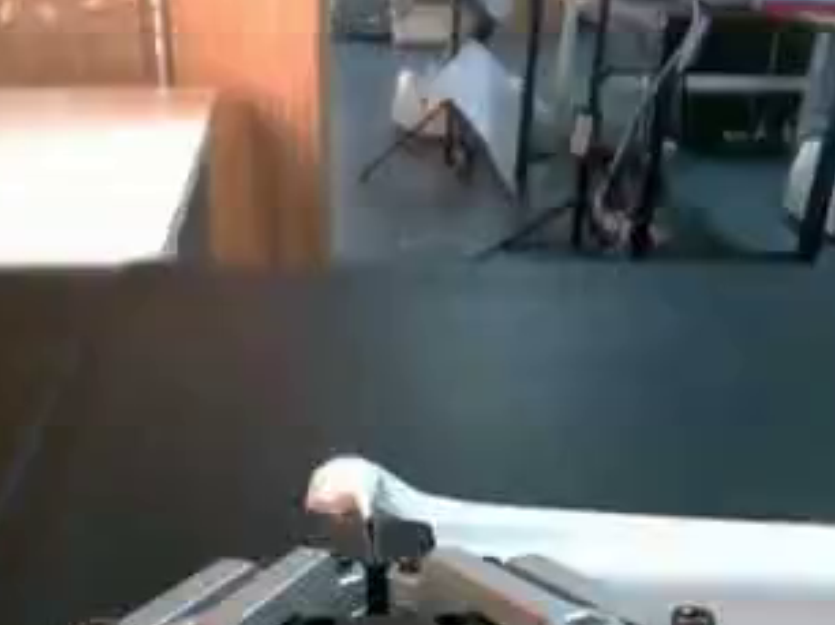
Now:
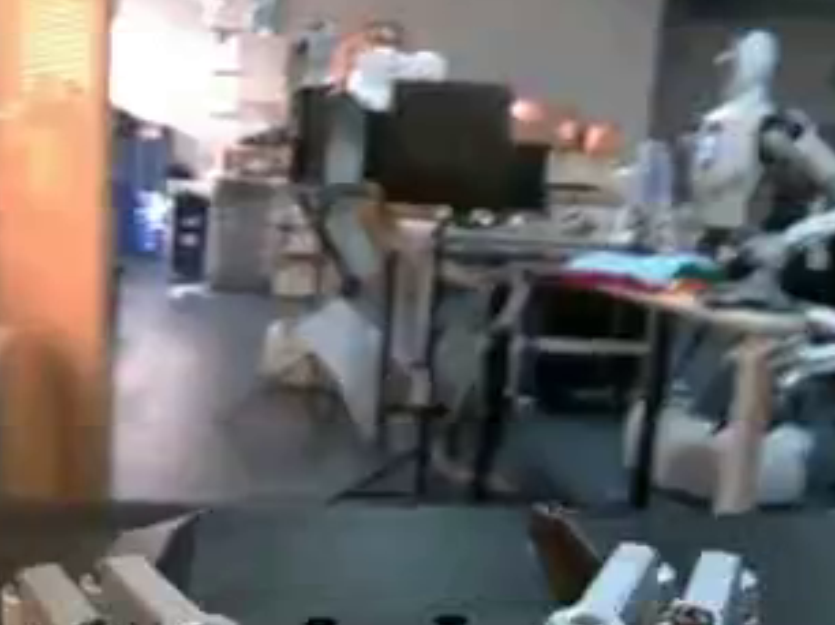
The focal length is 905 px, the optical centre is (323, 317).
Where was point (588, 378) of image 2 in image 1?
[742, 118]
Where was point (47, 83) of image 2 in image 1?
out of view
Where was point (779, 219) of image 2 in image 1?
out of view
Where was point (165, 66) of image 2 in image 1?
out of view
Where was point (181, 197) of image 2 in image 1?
out of view
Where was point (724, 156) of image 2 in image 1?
out of view
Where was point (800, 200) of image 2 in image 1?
out of view
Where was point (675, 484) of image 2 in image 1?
out of view
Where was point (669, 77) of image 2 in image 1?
out of view
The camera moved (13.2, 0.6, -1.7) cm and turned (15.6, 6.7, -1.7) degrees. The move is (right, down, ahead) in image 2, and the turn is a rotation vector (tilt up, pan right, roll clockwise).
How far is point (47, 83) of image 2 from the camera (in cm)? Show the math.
Same point in image 1: out of view, so can't triangulate
Depth by eye ~ 107.1 cm
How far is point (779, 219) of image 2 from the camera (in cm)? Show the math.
Same point in image 1: out of view, so can't triangulate
Depth by eye ~ 298.1 cm
